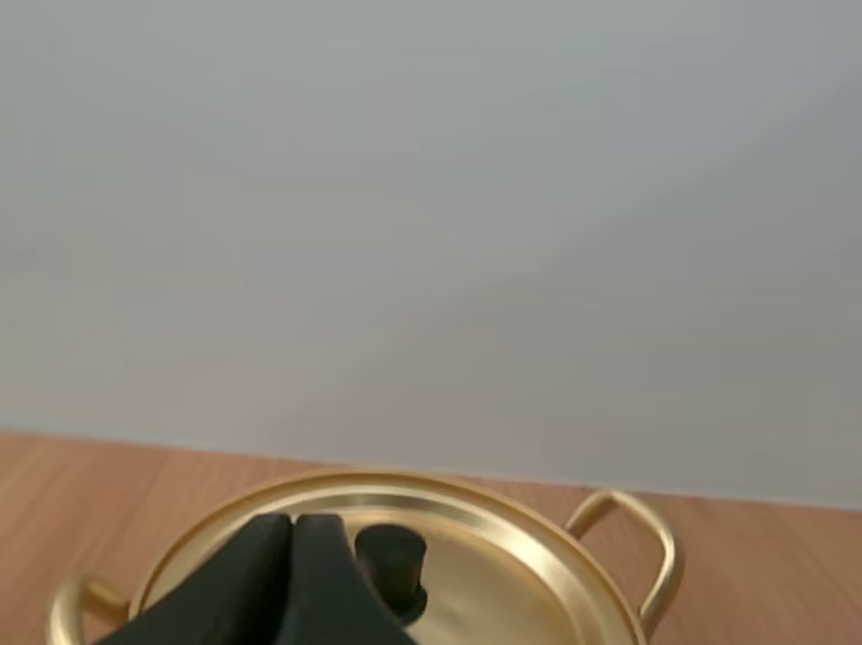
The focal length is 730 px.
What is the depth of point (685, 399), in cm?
42.7
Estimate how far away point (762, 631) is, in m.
0.341
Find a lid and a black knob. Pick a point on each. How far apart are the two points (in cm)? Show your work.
Lid: at (525, 617), depth ≈ 24.8 cm
Black knob: at (389, 548), depth ≈ 22.8 cm
Gap across the image ≈ 5.5 cm
Depth gap = 24.8 - 22.8 = 2.0 cm
Straight-line distance = sqrt(gap across the image^2 + depth gap^2) = sqrt(5.5^2 + 2.0^2) = 5.9 cm
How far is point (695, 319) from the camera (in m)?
0.406
